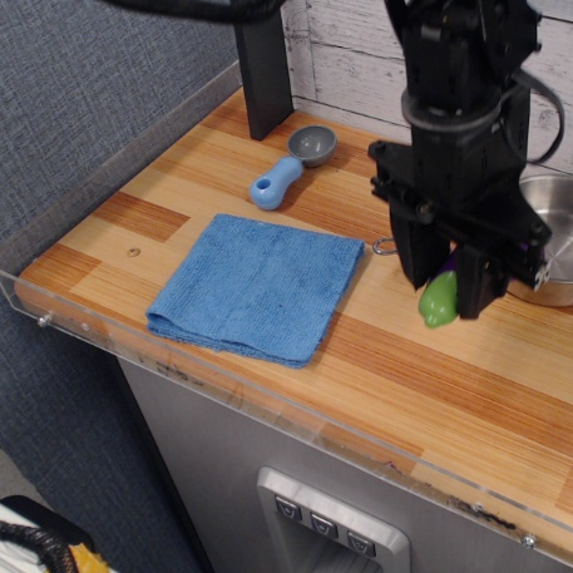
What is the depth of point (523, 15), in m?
0.28
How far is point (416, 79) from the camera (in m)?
0.29
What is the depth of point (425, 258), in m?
0.38
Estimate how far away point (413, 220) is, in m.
0.35
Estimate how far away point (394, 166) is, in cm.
34.9
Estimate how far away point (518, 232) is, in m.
0.31
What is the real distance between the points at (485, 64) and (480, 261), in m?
0.09
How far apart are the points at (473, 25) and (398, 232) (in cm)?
11.8
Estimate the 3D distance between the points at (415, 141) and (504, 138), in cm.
3.8
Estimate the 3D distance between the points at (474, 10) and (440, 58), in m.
0.02
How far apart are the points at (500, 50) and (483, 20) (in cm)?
1.9
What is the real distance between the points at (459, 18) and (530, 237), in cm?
9.0
